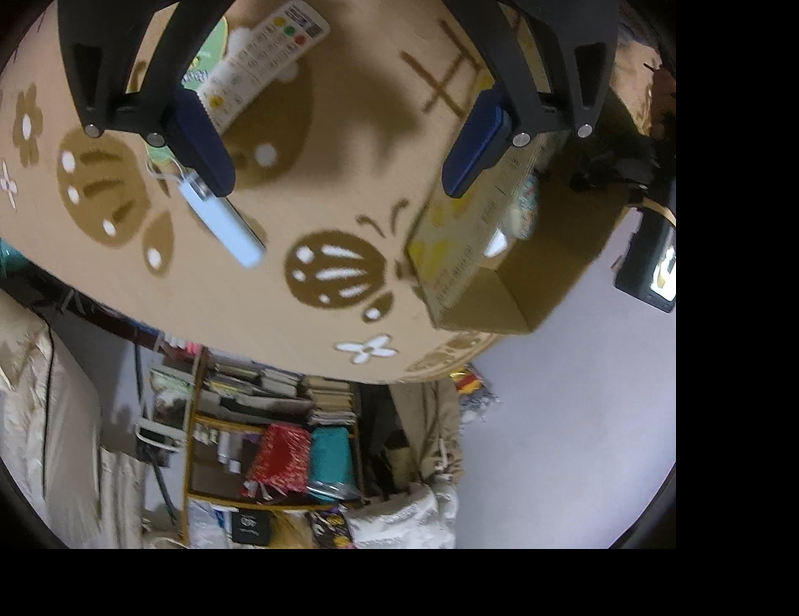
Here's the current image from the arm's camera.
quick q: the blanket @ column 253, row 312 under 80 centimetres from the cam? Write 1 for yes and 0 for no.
1
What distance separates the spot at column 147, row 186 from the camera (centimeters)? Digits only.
20.2
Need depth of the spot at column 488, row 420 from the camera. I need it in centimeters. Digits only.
94.8
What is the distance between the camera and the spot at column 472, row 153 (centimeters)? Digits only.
7.6
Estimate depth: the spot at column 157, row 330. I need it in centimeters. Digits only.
105.2
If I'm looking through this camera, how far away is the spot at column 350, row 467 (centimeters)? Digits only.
80.5
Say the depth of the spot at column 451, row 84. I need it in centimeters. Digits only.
16.8
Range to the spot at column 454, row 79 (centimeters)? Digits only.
16.4
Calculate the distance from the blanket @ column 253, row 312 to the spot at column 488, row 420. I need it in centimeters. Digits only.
123.7
